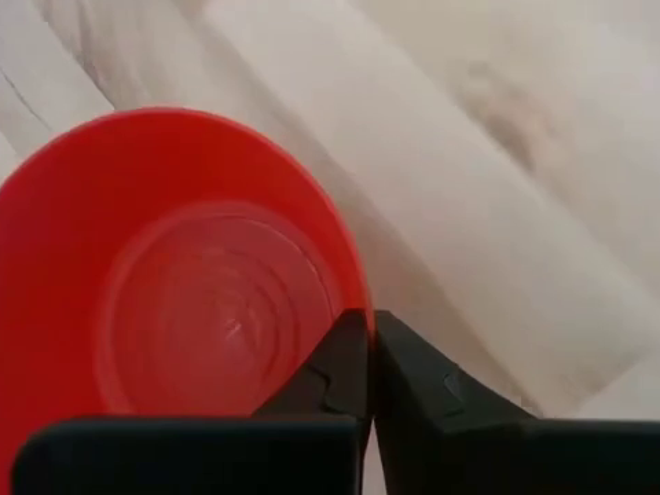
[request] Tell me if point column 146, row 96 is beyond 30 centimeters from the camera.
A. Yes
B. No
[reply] B
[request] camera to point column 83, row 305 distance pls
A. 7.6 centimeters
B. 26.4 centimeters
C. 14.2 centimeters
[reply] C
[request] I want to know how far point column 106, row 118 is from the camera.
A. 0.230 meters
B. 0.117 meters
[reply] B
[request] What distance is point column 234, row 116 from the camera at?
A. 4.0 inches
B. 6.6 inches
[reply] B
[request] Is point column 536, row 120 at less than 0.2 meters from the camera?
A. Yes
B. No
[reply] A
